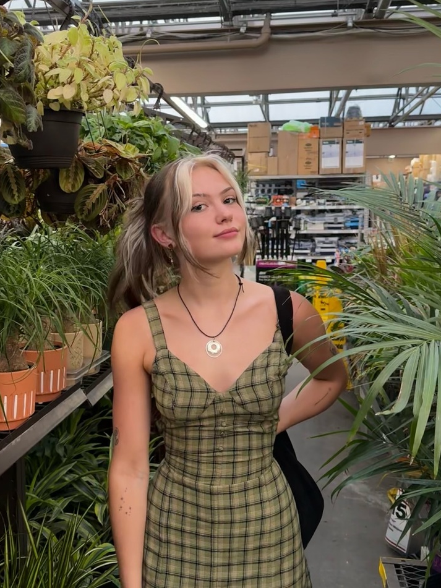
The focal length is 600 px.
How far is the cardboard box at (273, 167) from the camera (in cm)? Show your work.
Opposite edges: (272, 156), (272, 176)
True span ≈ 25.5 cm
Apparent span = 176 - 156 = 20 px
Distance = focal length × true span / apparent span = 600 × 25.5 / 20 = 765.0 cm
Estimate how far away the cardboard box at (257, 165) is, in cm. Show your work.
Opposite edges: (257, 152), (257, 176)
True span ≈ 30.6 cm
Apparent span = 176 - 152 = 24 px
Distance = focal length × true span / apparent span = 600 × 30.6 / 24 = 765.0 cm
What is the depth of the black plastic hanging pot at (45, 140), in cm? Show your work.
Opposite edges: (8, 145), (78, 144)
True span ≈ 17.9 cm
Apparent span = √((78 - 8)² + (145 - 144)²) = 70 px
Distance = focal length × true span / apparent span = 600 × 17.9 / 70 = 153.4 cm
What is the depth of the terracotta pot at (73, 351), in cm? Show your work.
Opposite edges: (68, 331), (68, 373)
True span ≈ 11.0 cm
Apparent span = 373 - 331 = 42 px
Distance = focal length × true span / apparent span = 600 × 11.0 / 42 = 157.1 cm
